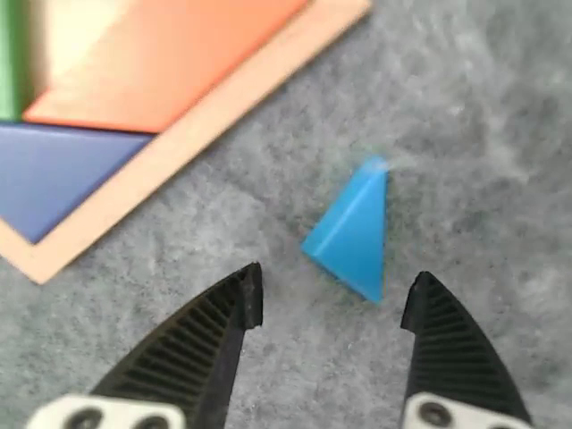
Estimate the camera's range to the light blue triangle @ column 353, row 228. Around 11.6 centimeters.
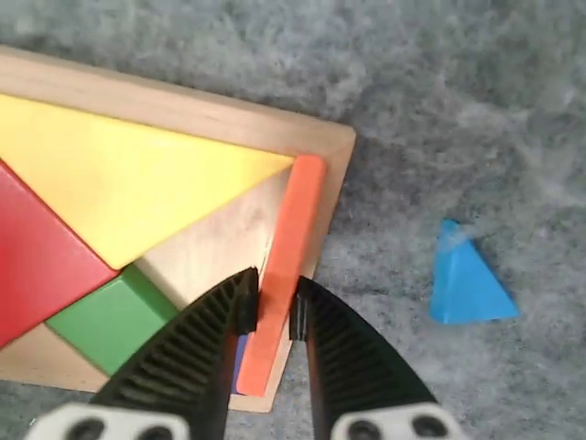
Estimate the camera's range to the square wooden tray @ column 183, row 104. Around 10.9 centimeters.
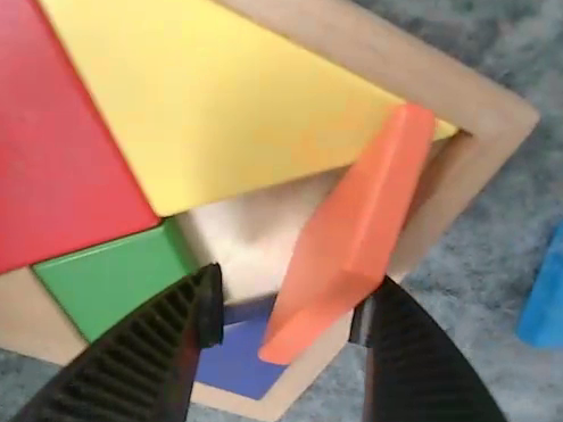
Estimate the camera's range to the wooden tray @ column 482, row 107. Around 10.8 centimeters.
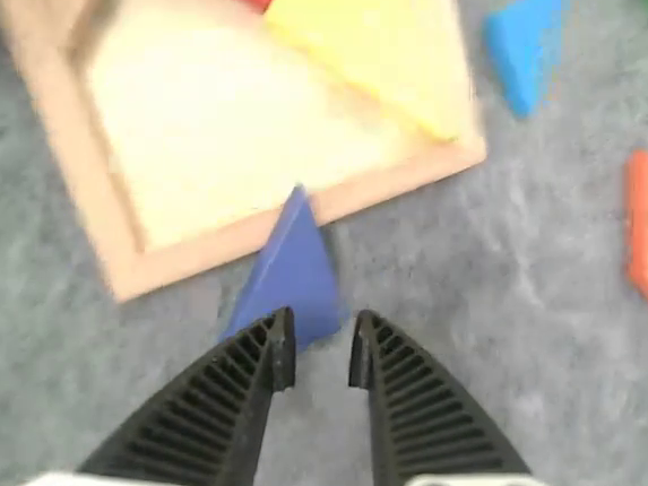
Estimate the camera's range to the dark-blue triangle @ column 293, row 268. Around 14.6 centimeters.
